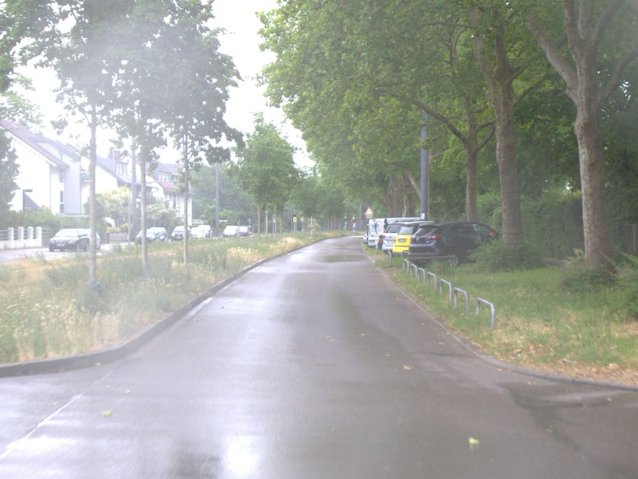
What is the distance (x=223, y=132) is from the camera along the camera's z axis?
35.3 metres

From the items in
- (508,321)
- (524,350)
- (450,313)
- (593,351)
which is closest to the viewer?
(593,351)

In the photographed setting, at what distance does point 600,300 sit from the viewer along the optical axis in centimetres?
2471

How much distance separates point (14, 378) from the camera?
46.1ft

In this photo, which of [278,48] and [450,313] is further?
[278,48]

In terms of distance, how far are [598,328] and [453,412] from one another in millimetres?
7707

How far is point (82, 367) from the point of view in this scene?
14.5 meters

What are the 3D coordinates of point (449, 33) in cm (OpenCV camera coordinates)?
(426, -666, 4573)

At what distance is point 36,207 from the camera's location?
14425 mm

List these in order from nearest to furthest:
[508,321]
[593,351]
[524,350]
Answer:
[593,351]
[524,350]
[508,321]

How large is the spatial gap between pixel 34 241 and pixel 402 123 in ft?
142

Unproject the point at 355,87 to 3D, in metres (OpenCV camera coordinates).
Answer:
(1.27, -5.26, 48.71)

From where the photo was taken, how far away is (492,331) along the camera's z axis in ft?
66.8

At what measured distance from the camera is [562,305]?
78.7 ft

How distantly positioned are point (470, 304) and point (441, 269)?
534 inches

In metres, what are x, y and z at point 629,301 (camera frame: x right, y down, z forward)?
(5.36, 1.06, 24.28)

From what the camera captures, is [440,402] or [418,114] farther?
[418,114]

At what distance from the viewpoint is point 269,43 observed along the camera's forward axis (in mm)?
51096

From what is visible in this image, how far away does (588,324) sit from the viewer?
20883 mm

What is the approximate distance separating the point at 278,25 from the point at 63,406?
40.6 meters

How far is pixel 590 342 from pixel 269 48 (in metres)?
35.5

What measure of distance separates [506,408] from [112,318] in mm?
6220

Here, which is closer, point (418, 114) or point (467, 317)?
point (467, 317)
